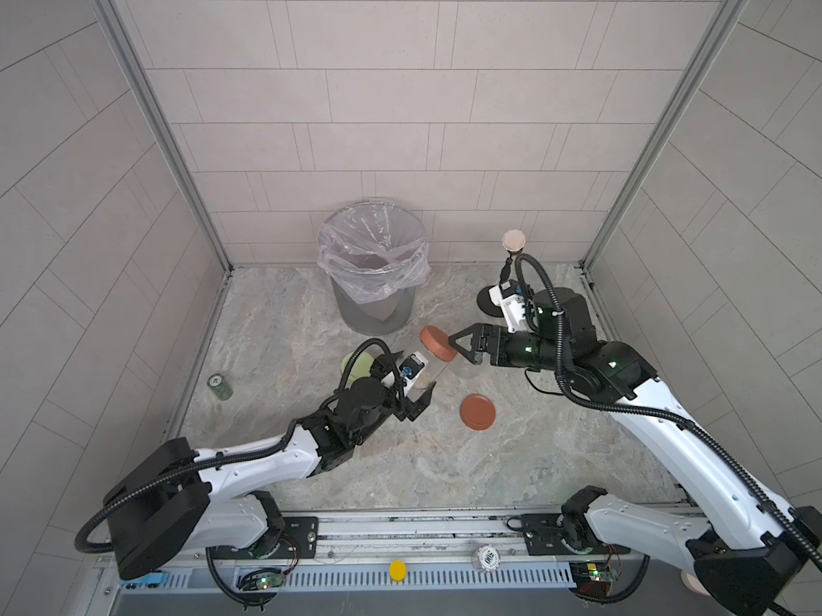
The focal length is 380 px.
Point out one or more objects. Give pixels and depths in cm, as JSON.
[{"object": "metal mesh waste bin", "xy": [353, 313], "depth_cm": 107.3}]
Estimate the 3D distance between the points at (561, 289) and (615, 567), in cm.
56.1
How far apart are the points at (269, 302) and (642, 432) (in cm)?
95.5
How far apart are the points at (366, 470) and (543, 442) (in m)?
0.408
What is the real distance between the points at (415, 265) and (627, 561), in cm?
70.5
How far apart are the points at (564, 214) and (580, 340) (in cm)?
72.3
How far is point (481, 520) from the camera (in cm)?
77.4
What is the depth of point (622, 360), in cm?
48.9
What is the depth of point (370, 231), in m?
1.002
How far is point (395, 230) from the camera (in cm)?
99.3
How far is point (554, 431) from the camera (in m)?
0.884
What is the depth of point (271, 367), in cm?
98.8
